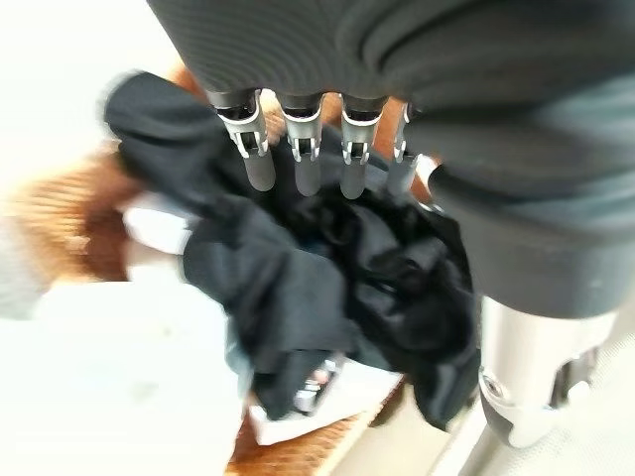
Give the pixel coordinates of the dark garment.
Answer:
[327,282]

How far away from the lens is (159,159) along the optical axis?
0.208 m

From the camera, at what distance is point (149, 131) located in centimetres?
20.0

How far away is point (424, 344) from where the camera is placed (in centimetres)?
24.2

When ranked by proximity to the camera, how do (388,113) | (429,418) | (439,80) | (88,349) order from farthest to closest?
1. (388,113)
2. (429,418)
3. (88,349)
4. (439,80)

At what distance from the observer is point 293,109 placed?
0.126 meters

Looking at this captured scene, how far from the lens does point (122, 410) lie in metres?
0.144

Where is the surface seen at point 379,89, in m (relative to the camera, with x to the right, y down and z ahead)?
(0.012, -0.038, 0.070)

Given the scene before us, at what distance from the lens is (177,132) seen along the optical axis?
0.677 ft

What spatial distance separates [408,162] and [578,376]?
10.8cm

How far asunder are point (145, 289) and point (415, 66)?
0.203m

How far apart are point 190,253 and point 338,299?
0.112m

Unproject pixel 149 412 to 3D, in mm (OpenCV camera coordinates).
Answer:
(-85, 75, 148)

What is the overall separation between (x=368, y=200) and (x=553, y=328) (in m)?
0.203

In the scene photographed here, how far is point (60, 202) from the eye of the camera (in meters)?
0.202

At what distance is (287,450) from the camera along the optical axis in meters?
0.257

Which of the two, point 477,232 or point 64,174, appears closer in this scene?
point 477,232

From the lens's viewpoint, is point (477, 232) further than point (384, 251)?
No
